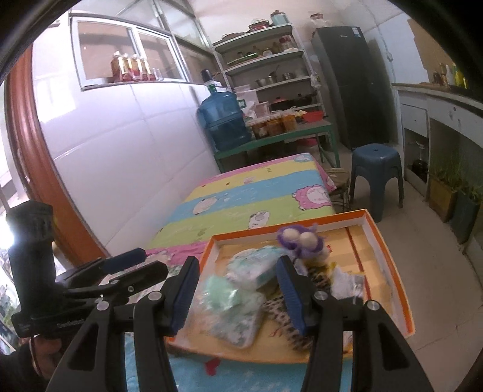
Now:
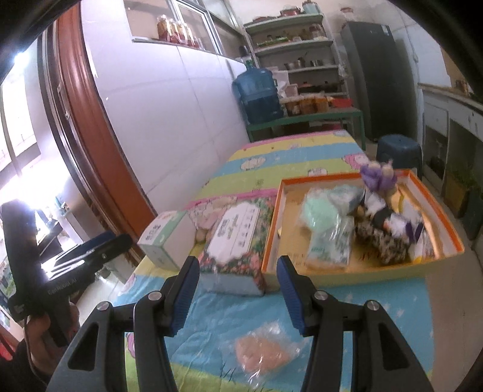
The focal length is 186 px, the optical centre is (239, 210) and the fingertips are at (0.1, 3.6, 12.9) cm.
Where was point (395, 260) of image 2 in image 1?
[301, 348]
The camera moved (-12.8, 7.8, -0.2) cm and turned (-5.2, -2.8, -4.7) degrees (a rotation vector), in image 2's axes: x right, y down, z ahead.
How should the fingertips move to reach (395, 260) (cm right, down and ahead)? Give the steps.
Match in image 1: (301, 348)
Lens distortion: too large to triangulate
Estimated depth ≈ 16.8 cm
Right of the camera ≈ 20.0 cm
Down from the camera ≈ 6.3 cm
From the fingertips = (right, down, depth) - fingertips = (20.0, 6.3, 16.8) - (0.1, 3.6, 12.9) = (19.9, 2.7, 3.9) cm
Would closing now pinch that exact spot? no
